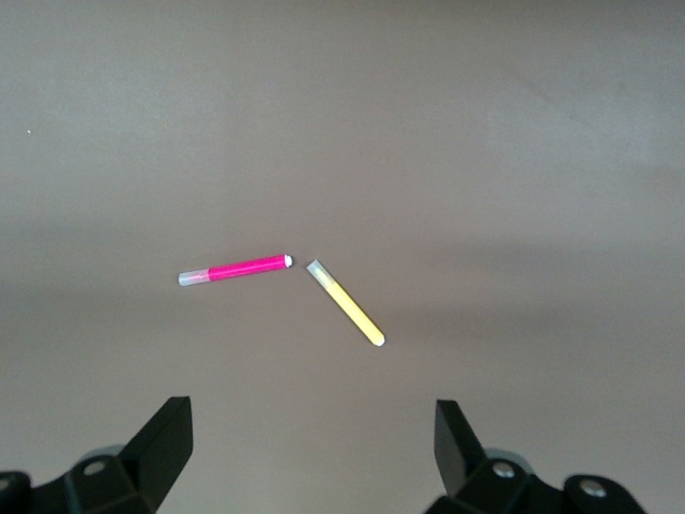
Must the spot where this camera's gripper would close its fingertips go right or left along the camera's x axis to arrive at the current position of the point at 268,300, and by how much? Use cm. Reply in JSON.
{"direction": "left", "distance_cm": 8.2}

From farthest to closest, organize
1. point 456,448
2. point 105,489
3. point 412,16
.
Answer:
point 412,16 > point 456,448 > point 105,489

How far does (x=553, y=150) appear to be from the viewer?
47.0 centimetres

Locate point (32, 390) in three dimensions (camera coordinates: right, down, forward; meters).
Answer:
(-0.396, 0.167, 0.520)

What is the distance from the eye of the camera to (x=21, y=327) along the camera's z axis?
1.647ft

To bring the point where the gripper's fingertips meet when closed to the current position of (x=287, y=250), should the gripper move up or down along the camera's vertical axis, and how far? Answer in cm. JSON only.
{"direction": "up", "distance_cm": 7.0}

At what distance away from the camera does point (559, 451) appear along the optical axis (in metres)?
0.556

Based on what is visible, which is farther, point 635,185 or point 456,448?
point 635,185

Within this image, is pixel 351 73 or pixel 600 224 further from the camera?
pixel 600 224

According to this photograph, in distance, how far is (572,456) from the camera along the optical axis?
1.832 ft

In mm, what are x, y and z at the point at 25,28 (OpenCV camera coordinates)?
(-335, -241, 431)

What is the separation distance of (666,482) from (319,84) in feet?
2.292

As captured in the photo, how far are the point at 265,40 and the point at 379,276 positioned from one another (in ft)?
0.952

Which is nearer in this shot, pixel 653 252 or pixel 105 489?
pixel 105 489

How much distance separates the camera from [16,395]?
522 mm

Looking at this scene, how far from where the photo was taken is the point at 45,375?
516 mm

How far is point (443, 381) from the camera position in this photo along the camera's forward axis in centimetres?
53.0

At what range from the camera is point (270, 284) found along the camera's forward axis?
0.497 metres

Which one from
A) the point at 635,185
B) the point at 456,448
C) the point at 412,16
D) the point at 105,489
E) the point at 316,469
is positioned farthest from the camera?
the point at 316,469

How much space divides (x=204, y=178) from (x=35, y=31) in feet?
0.737

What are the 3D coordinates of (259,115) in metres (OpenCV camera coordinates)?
(-0.094, -0.158, 0.455)

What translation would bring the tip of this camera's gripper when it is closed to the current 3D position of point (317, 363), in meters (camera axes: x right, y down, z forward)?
(-0.024, 0.072, 0.357)

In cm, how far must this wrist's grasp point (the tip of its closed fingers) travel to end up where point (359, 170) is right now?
34.7

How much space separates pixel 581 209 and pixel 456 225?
0.492 feet

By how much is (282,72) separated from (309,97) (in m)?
0.040

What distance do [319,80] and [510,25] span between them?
21.3cm

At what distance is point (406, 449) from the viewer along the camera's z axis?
55.0 cm
